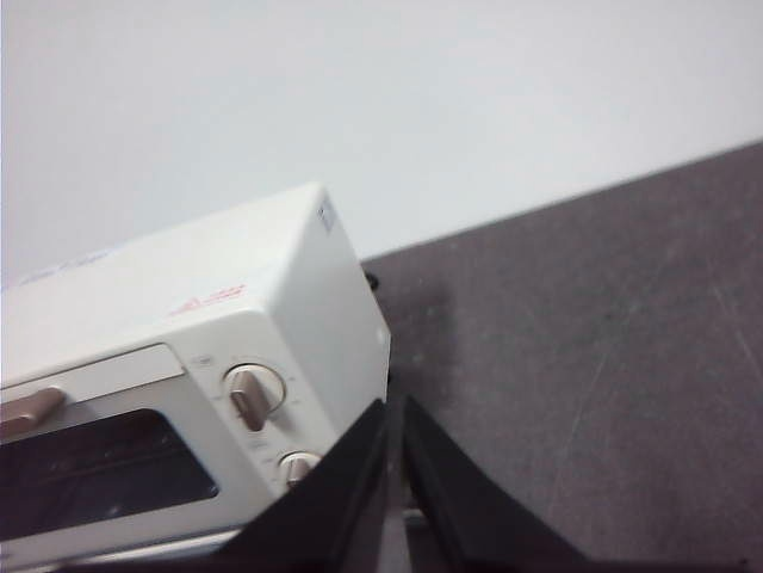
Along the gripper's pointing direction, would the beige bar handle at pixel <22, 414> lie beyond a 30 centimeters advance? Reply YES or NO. NO
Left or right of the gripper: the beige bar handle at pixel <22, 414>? Left
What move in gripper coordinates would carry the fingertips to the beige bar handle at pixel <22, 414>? Left 20.6 centimeters; down 10.4 centimeters; forward 15.0 centimeters
